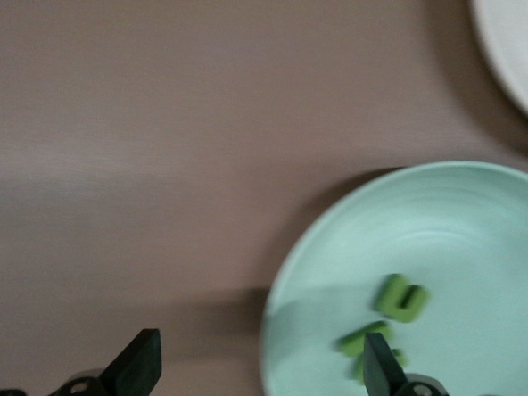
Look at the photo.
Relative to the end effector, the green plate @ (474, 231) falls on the right.
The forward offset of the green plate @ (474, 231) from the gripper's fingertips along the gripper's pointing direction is 4 centimeters.
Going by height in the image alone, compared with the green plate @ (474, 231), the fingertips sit lower.
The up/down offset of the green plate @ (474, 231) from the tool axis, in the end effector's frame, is 5 centimeters up.
